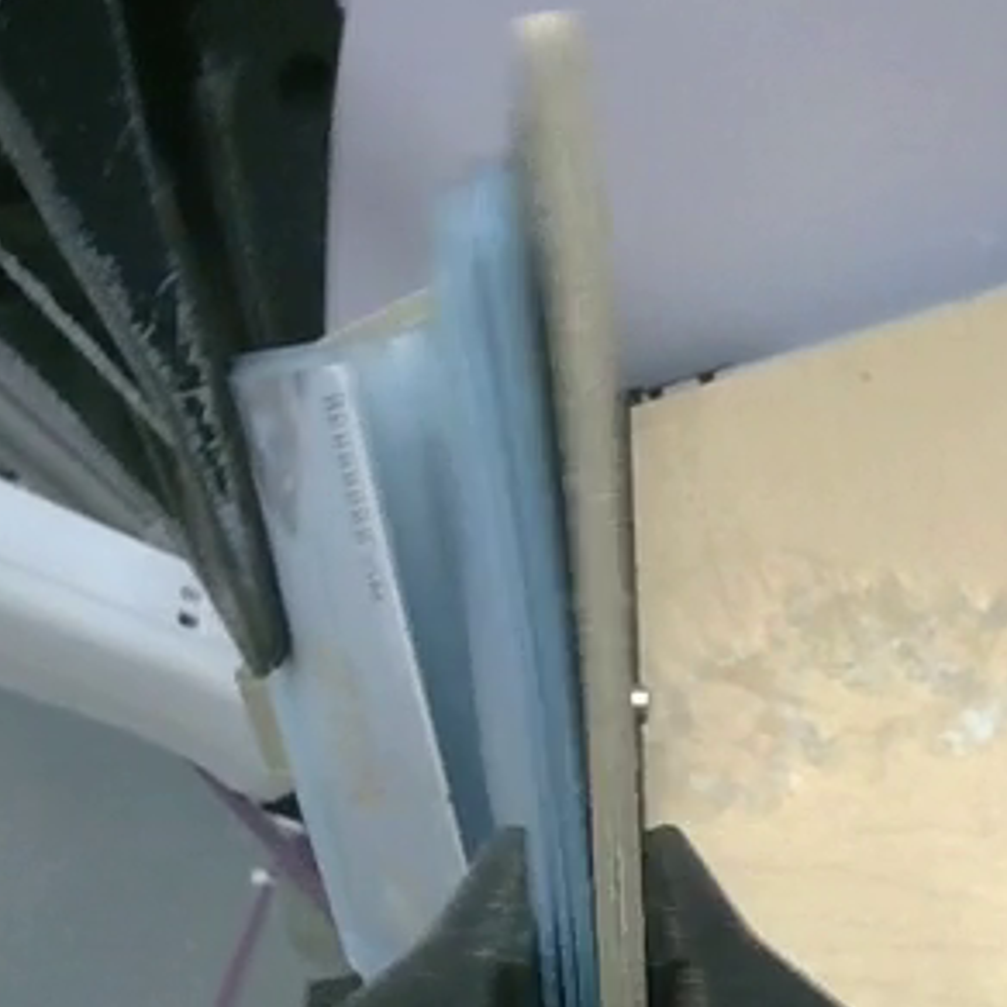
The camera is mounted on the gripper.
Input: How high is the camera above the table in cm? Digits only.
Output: 50.6
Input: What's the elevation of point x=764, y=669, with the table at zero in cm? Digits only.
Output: 0.0
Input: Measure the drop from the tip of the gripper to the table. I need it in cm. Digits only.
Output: 38.1
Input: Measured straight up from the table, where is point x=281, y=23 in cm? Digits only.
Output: 42.8
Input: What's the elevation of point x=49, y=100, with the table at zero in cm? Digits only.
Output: 43.8
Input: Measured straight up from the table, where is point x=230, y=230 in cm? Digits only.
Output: 41.3
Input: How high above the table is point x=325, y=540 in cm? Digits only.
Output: 38.7
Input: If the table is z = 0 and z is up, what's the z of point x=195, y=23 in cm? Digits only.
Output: 43.4
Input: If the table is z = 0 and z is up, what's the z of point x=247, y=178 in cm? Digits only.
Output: 41.7
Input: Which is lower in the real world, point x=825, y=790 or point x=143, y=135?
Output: point x=825, y=790
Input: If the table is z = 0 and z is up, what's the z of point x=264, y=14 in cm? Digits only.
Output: 43.0
